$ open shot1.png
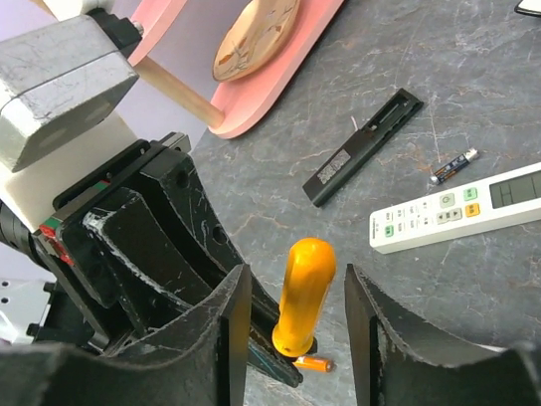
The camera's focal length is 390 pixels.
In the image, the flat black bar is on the right.
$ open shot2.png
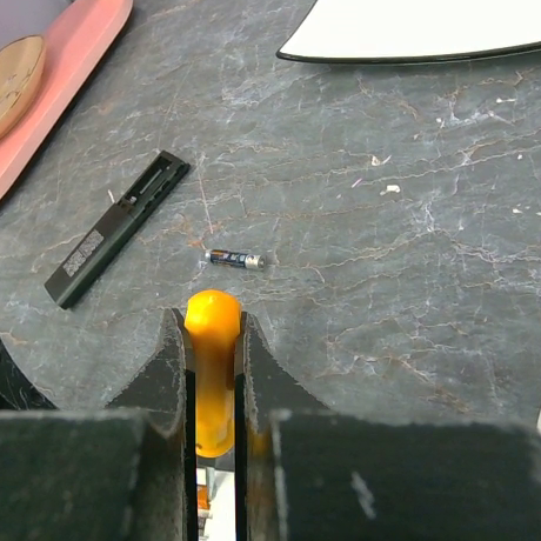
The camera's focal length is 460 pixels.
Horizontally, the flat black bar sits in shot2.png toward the left.
